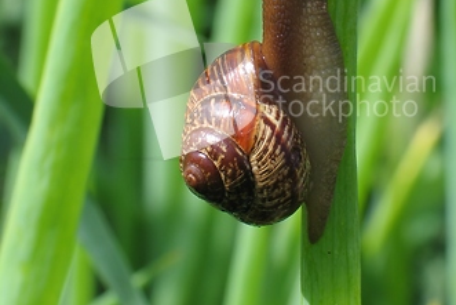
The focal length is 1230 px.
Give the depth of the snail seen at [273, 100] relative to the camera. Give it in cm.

14.6 centimeters

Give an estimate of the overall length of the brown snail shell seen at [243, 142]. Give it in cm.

2.0 centimeters

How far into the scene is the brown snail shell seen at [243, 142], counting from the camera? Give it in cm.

14.4 centimeters

